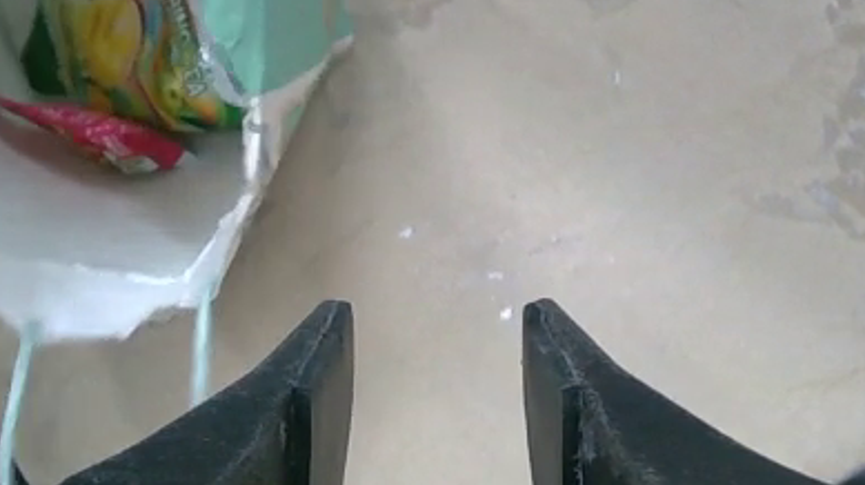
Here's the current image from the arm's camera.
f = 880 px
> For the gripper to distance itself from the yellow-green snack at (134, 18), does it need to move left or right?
right
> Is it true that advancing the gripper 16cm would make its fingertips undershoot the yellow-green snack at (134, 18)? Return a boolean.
True
